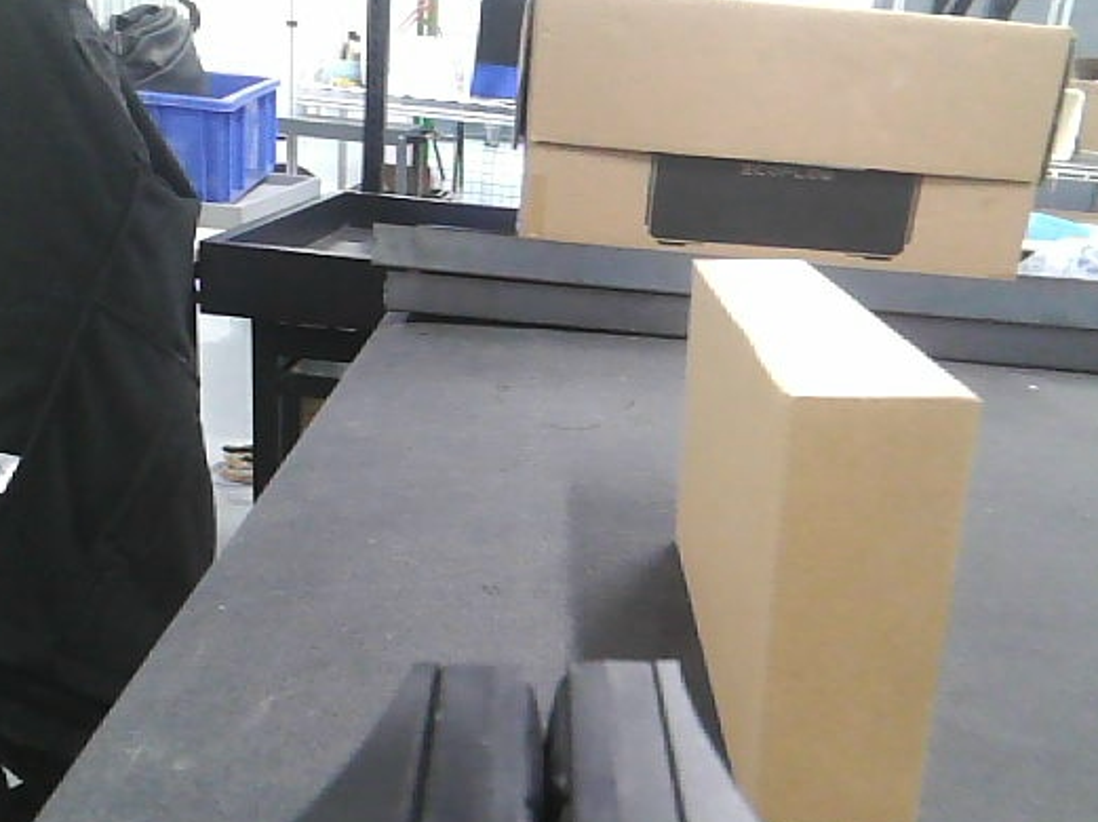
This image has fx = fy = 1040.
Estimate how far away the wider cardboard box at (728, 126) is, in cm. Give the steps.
True size: about 46.8 cm
Opposite edges: (523, 109), (1044, 154)
Apparent size = sqrt((1044 - 523)^2 + (154 - 109)^2) = 523 px
Distance = focal length * true size / apparent size = 1040 * 46.8 / 523 = 93.1 cm
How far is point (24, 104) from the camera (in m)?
0.784
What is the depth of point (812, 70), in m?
0.910
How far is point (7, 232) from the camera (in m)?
0.785
